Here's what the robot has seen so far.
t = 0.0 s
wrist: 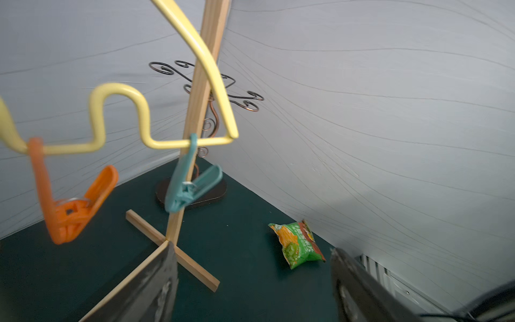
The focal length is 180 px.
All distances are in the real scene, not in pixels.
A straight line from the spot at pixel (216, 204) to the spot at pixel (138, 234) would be 21.4 centimeters long.
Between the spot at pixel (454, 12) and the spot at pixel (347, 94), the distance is 22.5 centimeters.
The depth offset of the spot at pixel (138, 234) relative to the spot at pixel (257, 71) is -14.9 centimeters.
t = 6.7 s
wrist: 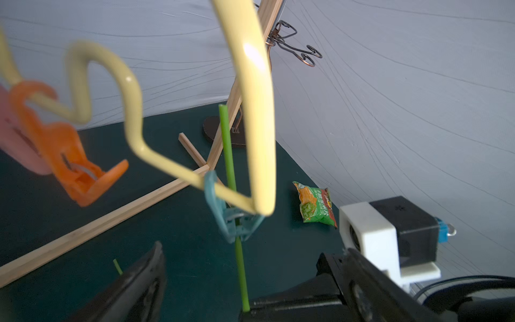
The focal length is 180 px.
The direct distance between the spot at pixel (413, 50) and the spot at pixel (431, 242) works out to 49.9 centimeters.
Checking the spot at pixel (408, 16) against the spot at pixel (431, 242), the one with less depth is the spot at pixel (431, 242).
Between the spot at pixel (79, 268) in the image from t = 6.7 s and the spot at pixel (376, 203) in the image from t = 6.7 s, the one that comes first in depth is the spot at pixel (376, 203) in the image from t = 6.7 s.
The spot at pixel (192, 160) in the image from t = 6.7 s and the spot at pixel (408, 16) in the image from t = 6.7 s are 61.7 centimeters apart.
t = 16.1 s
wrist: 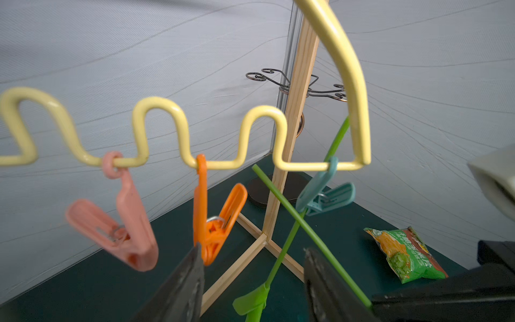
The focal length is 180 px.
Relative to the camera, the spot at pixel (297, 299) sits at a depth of 36.3 centimeters.
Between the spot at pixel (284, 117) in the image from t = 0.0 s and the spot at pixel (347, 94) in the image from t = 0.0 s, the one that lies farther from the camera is the spot at pixel (284, 117) in the image from t = 0.0 s.
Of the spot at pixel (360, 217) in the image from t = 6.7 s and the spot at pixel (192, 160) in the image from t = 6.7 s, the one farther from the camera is the spot at pixel (192, 160) in the image from t = 6.7 s.
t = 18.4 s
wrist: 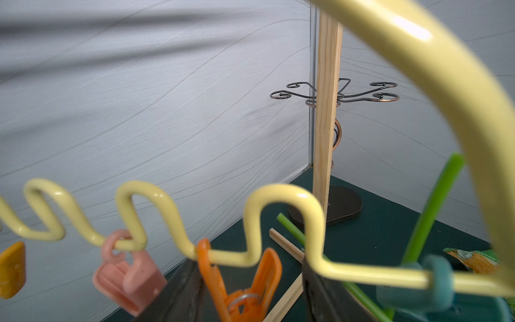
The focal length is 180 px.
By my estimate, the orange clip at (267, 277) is 9.1 centimeters from the camera.
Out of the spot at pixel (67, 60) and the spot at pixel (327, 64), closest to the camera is the spot at pixel (327, 64).
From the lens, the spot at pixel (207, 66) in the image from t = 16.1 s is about 42.8 centimeters away.
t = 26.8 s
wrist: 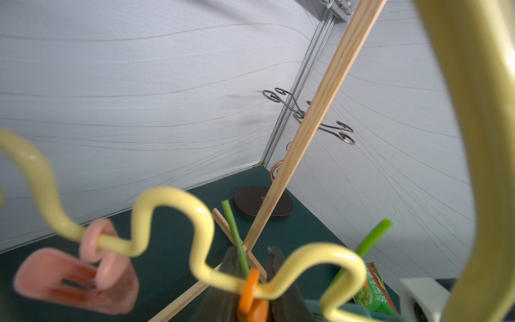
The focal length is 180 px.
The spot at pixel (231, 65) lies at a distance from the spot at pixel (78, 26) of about 26.8 centimeters.
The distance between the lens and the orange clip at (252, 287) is 6.5 centimeters.
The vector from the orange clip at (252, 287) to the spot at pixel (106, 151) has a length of 41.8 centimeters.
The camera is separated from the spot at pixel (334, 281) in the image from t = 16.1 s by 7.1 centimeters.
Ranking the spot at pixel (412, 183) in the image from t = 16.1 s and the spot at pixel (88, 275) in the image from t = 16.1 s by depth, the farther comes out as the spot at pixel (412, 183) in the image from t = 16.1 s.
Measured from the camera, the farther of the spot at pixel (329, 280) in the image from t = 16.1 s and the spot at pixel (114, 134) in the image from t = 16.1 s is the spot at pixel (114, 134) in the image from t = 16.1 s.
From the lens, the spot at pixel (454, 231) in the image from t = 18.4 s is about 43.2 centimeters away.
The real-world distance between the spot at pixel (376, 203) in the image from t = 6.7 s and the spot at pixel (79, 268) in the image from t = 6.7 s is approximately 44.1 centimeters.
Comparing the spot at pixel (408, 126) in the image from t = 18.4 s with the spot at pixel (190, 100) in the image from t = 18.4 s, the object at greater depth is the spot at pixel (408, 126) in the image from t = 18.4 s.
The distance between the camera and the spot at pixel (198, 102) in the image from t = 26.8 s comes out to 43.6 centimeters.
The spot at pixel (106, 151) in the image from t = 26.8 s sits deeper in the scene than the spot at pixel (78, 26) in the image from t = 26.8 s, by 11.6 centimeters.
